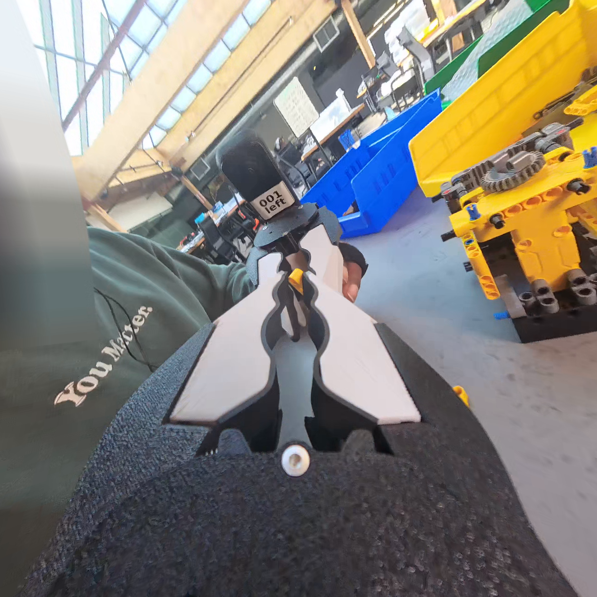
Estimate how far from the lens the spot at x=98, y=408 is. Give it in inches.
Estimated at 7.9 in.
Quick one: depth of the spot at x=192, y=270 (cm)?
It's 43.9 cm away.
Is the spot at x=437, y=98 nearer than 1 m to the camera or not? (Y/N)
Y
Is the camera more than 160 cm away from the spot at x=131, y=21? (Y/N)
Y
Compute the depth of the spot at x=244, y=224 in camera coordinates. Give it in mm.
I'd say 4139 mm.
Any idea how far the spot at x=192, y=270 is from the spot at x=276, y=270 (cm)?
About 28.6 cm, straight-line.
